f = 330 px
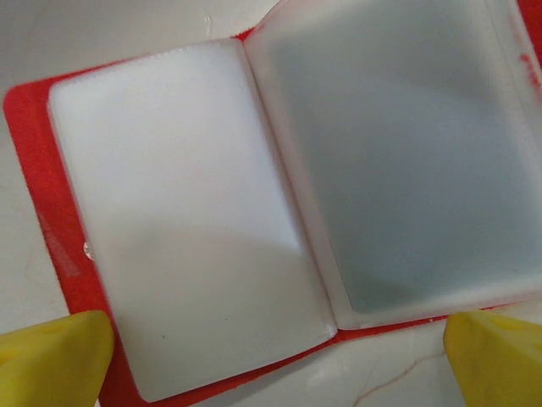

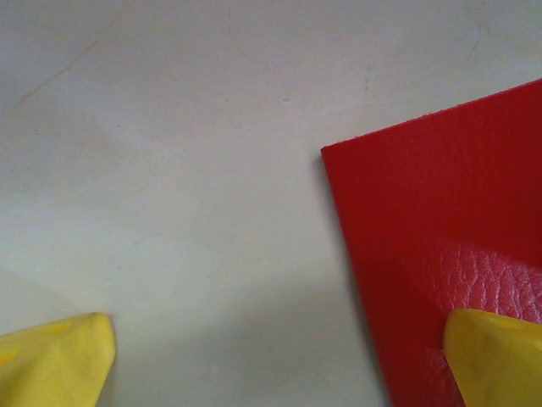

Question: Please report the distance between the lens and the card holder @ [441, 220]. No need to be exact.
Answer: 94 mm

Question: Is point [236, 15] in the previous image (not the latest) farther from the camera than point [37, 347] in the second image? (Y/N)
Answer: Y

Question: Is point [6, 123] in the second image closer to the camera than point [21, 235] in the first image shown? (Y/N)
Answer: Y

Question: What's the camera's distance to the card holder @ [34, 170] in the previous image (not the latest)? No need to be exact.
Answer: 102 mm

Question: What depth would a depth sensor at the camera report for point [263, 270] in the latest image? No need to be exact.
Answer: 96 mm

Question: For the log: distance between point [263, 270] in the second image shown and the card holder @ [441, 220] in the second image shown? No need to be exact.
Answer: 53 mm

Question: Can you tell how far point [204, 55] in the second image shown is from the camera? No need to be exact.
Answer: 90 mm

